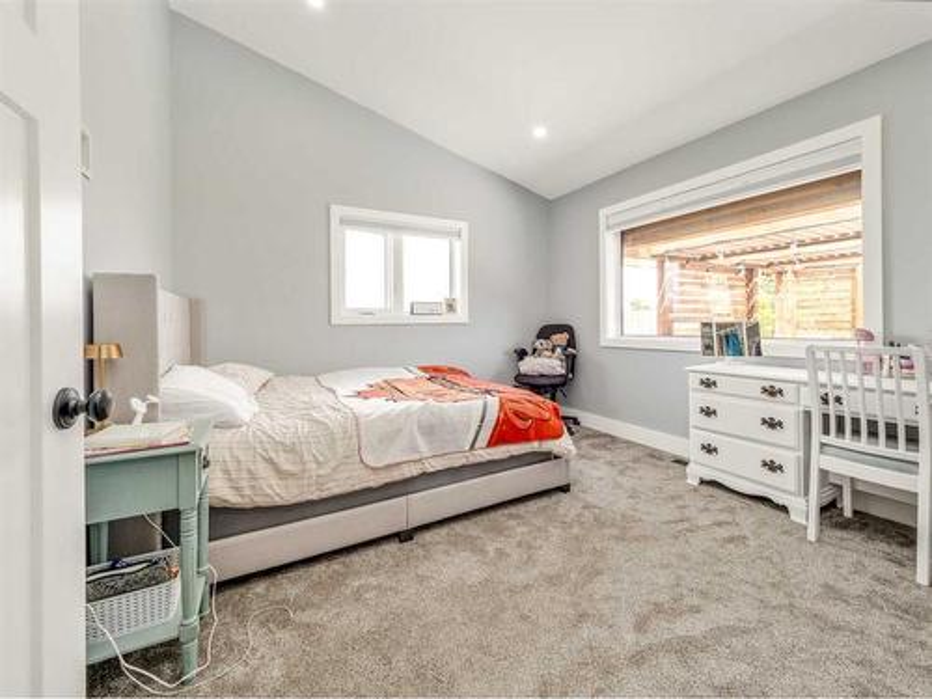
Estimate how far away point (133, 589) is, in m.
1.208
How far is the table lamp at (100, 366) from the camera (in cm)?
149.5
